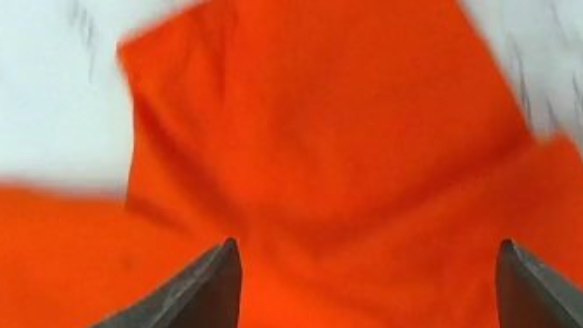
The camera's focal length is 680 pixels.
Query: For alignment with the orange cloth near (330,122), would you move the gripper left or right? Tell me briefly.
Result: The lateral correction needed for the orange cloth near (330,122) is to the left.
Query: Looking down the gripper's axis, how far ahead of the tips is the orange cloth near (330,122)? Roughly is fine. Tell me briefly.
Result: The approach depth from the fingertips to the orange cloth near (330,122) is about 0.12 metres.
